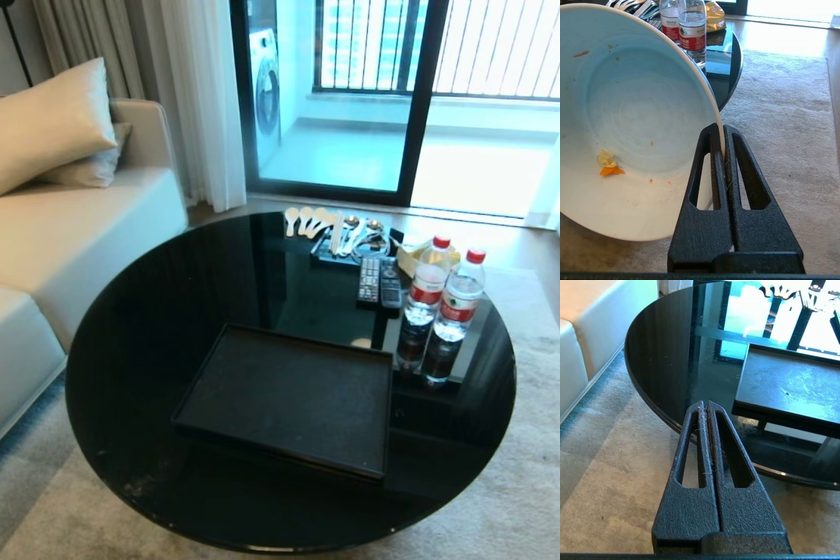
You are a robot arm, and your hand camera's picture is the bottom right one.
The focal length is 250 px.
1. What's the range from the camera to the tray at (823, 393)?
about 589 mm
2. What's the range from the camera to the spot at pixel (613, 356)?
about 1177 mm
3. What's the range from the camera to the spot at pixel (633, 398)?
about 1179 mm
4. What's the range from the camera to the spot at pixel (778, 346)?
about 740 mm
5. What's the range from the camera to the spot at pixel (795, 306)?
about 940 mm
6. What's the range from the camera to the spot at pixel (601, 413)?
about 1095 mm
